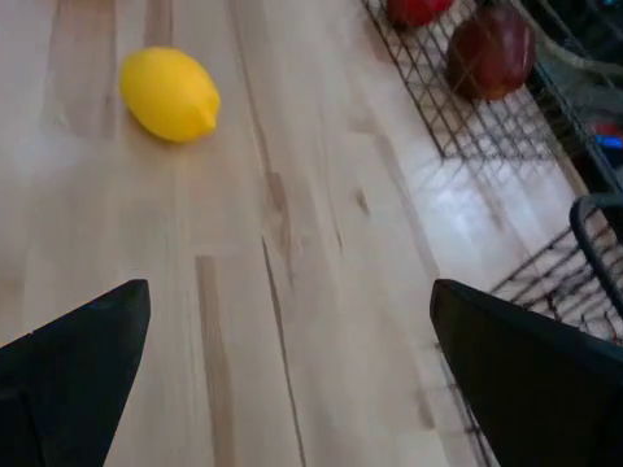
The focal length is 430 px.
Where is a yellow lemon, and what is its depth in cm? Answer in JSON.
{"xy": [166, 86], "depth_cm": 24.6}
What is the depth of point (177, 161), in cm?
27.5
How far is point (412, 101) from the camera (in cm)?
39.6
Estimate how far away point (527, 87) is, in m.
0.484
